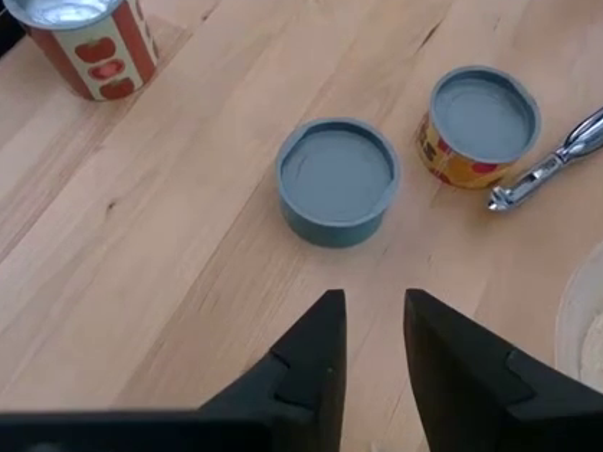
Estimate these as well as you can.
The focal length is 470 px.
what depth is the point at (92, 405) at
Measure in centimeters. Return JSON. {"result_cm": 23.1}
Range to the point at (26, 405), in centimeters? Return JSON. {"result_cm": 23.1}
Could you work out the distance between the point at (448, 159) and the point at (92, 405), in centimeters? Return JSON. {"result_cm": 22.4}
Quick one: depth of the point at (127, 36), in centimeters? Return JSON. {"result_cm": 26.7}
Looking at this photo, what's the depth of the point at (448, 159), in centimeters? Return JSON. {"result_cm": 25.7}
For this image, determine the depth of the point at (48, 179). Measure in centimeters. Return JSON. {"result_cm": 27.6}
